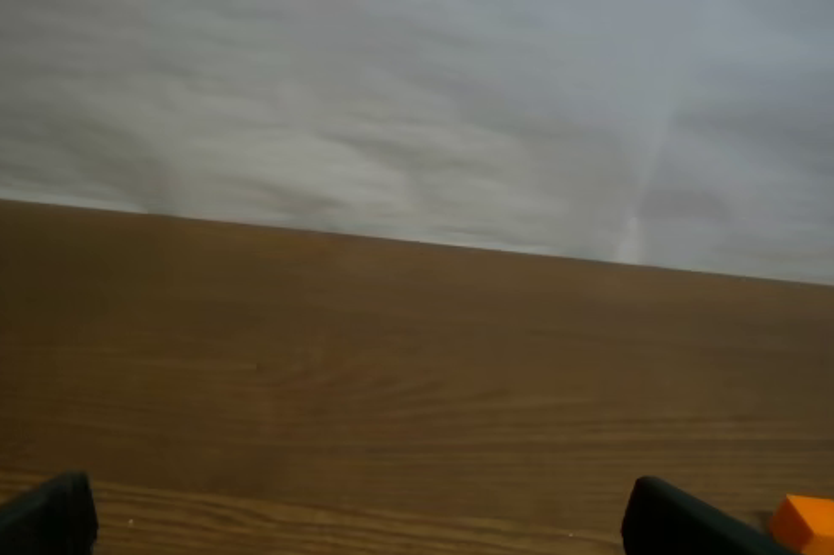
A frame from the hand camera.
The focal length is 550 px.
Question: Determine the left-right offset of the orange cube from the fingertips.
Answer: Centering the tool tip on the orange cube calls for a sideways translation of 234 mm right.

Question: What vertical jog, in the gripper's own frame, puts the fingertips in line with the orange cube?
Answer: In the wrist camera image, the vertical offset of the orange cube from the gripper's pointing line is 159 mm down.

Question: How far from the camera would you say the orange cube is?
Answer: The z-distance from the camera to the orange cube is 289 mm.

